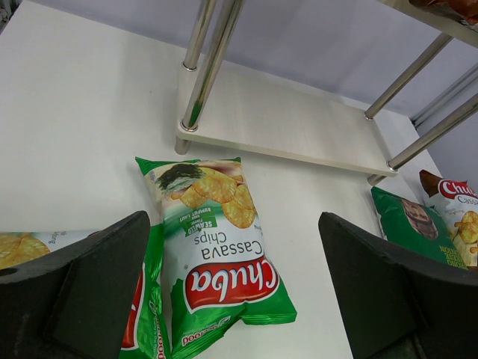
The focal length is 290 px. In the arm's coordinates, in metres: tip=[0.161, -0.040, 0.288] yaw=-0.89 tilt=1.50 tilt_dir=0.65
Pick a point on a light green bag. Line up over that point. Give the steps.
Light green bag: pixel (216, 247)
Spot straight below the gripper: (160, 314)
Error right in the image ≈ 0.052 m
Error up in the image ≈ 0.077 m
Image right, in the arm's axes = (cos(yaw), sin(yaw)) = (cos(-0.89), sin(-0.89)) = (0.629, -0.777)
Image up, in the arm's axes = (-sin(yaw), cos(yaw)) = (0.777, 0.629)
Move = error right · image right + error up · image up = 0.052 · (0.629, -0.777) + 0.077 · (0.777, 0.629) = (0.093, 0.008) m
Target = tip + move = (0.161, -0.040) + (0.093, 0.008) = (0.254, -0.032) m
Length of the move = √(0.093² + 0.008²) = 0.093 m
Lined up before moving (within 0.02 m)? 0.093 ≥ 0.02, so no
